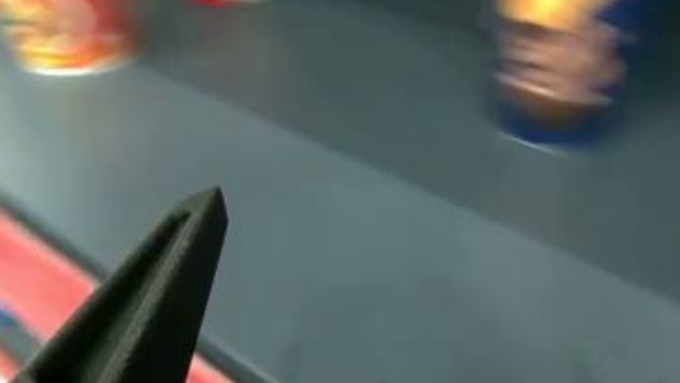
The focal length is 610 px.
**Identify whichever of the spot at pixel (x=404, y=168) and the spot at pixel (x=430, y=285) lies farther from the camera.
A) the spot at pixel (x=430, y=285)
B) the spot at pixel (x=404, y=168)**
B

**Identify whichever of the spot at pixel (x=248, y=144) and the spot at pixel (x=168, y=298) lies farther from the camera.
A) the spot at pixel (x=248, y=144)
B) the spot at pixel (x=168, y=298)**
A

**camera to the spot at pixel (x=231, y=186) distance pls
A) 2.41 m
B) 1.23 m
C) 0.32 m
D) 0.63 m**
C

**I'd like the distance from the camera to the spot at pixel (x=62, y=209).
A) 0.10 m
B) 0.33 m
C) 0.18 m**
B

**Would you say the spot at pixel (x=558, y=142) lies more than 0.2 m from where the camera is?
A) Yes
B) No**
A

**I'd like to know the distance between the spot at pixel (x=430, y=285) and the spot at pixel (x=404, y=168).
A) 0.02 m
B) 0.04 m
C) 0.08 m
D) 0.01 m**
C

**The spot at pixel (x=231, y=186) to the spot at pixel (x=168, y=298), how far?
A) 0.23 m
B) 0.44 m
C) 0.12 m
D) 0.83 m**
A

